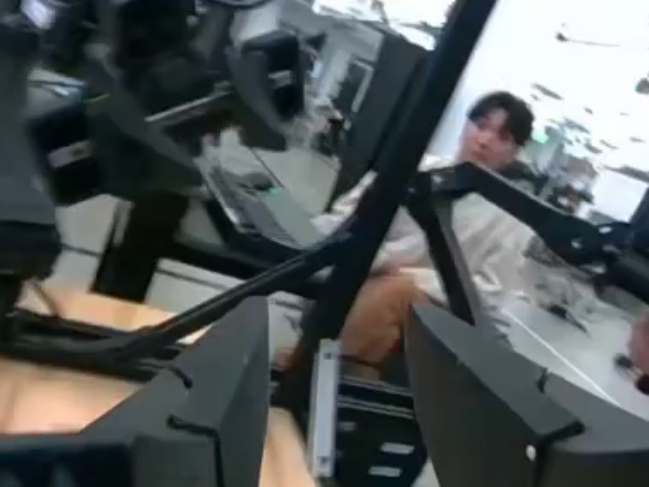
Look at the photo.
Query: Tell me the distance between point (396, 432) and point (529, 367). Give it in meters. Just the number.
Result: 0.707
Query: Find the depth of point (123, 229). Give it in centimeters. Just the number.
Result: 88.3
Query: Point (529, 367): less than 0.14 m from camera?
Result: Yes
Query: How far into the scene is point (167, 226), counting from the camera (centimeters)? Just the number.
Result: 88.6
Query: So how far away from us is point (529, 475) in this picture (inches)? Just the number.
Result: 2.6
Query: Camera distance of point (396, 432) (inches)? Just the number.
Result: 29.3
